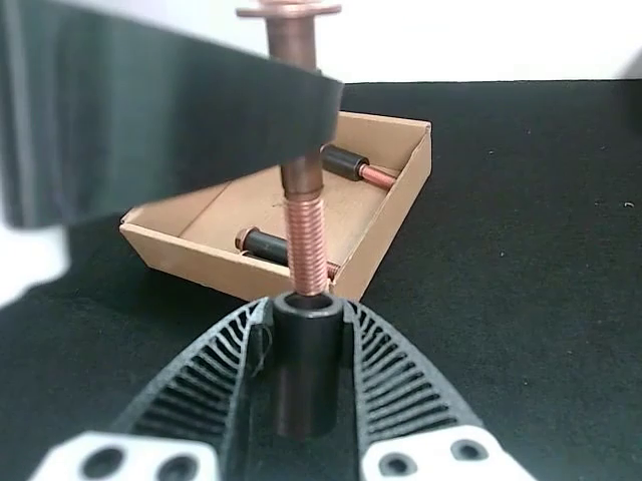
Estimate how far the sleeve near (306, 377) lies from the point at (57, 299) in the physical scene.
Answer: Approx. 0.257 m
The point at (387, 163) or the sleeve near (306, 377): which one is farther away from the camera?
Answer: The point at (387, 163)
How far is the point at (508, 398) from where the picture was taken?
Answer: Approx. 0.211 m
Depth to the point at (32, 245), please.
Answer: Approx. 0.355 m
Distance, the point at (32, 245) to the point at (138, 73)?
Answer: Approx. 0.364 m
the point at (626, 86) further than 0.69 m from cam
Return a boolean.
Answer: False
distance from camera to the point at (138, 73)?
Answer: Approx. 0.059 m
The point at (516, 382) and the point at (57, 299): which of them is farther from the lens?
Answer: The point at (57, 299)
